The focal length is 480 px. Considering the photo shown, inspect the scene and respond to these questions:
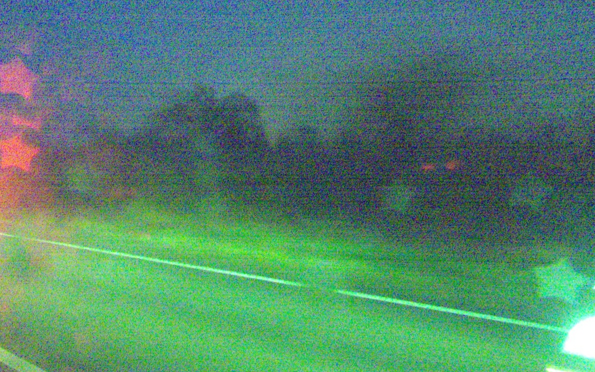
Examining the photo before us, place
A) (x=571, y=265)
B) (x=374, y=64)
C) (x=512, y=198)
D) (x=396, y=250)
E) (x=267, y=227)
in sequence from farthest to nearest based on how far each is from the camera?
(x=267, y=227) → (x=374, y=64) → (x=396, y=250) → (x=512, y=198) → (x=571, y=265)

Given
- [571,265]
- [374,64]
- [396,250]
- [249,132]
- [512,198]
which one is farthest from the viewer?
[249,132]

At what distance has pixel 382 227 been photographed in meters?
10.3

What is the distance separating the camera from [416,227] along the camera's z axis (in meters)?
9.77

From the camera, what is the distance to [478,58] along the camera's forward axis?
375 inches

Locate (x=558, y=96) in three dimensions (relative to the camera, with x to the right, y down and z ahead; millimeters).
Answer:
(4099, -1394, 8156)

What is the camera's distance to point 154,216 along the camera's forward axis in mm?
13890

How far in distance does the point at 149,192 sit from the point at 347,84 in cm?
632

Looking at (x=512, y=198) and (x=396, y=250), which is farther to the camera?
(x=396, y=250)

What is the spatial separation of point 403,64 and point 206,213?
5993 millimetres

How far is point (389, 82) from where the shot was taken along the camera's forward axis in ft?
34.5

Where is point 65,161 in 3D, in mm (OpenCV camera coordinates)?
(-8292, -824, 16314)

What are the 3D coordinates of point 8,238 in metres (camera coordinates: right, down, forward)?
(-7.07, 1.26, 11.05)

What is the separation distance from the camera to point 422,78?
33.0 ft

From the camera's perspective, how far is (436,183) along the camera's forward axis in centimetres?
978

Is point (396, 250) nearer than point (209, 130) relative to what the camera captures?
Yes

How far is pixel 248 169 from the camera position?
11.8 meters

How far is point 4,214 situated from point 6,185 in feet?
10.0

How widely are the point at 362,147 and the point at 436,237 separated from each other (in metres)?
2.26

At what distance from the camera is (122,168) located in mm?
14779

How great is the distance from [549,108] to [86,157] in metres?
12.8

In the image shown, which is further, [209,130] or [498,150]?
[209,130]

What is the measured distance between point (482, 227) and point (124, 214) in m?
10.3
